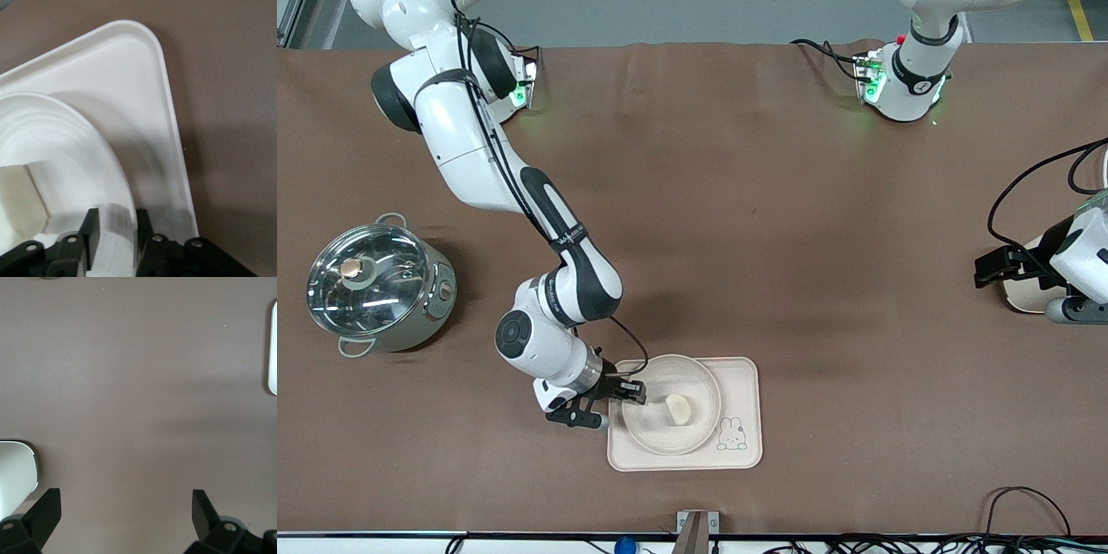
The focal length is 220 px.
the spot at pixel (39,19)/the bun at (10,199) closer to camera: The bun at (10,199).
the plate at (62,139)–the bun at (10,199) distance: 0.06 metres.
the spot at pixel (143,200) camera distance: 0.16 metres.
